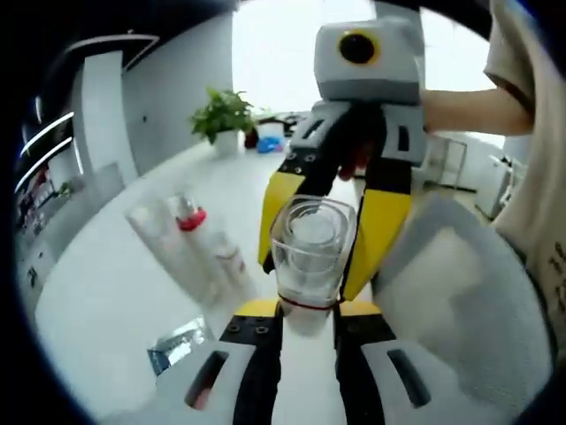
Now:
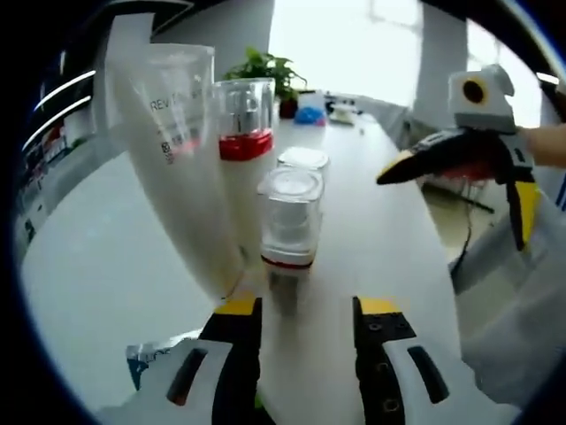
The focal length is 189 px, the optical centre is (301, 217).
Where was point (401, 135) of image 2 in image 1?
hidden
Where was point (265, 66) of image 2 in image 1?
[224, 105]
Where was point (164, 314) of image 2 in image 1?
[168, 318]
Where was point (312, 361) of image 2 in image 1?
hidden
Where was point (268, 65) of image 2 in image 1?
[226, 103]
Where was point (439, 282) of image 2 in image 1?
hidden
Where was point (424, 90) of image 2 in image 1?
hidden
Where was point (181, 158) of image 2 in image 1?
[163, 241]
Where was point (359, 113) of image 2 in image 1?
hidden
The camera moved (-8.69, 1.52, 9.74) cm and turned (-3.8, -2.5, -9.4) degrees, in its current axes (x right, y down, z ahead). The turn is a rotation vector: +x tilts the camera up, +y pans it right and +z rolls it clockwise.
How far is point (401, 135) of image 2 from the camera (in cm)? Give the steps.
In image 1: hidden, so can't triangulate
Depth by eye ≈ 174.4 cm
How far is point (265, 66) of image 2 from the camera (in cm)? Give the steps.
In image 1: (224, 105)
Lens distortion: too large to triangulate
Depth by eye ≈ 62.4 cm
